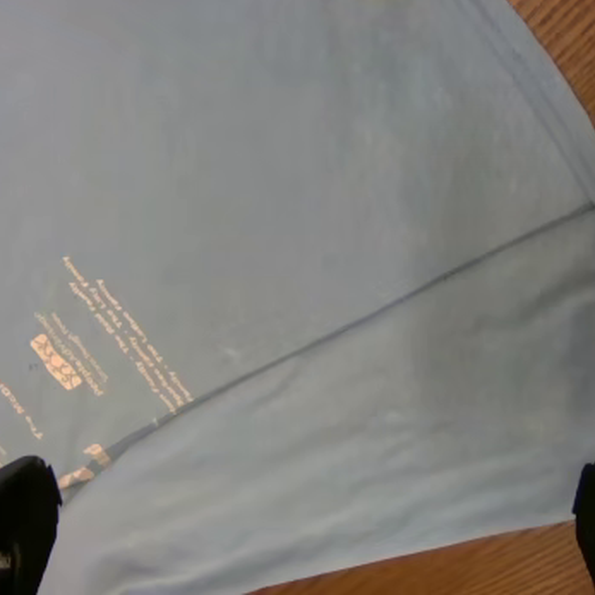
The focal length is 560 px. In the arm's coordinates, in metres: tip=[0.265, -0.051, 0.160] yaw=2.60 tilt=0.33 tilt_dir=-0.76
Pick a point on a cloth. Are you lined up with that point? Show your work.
Cloth: at (254, 263)
Spot straight below the gripper: (438, 235)
Offset right in the image ≈ -0.090 m
Offset up in the image ≈ -0.023 m
Image right, in the arm's axes = (cos(yaw), sin(yaw)) = (cos(2.60), sin(2.60)) = (-0.857, 0.516)
Image up, in the arm's axes = (-sin(yaw), cos(yaw)) = (-0.516, -0.857)
Move = offset right · image right + offset up · image up = -0.090 · (-0.857, 0.516) + (-0.023) · (-0.516, -0.857) = (0.089, -0.027) m
Target = tip + move = (0.265, -0.051) + (0.089, -0.027) = (0.354, -0.078) m
Distance to move = √(0.089² + (-0.027)²) = 0.093 m
Lined up (within 0.02 m)? 0.093 ≥ 0.02, so no
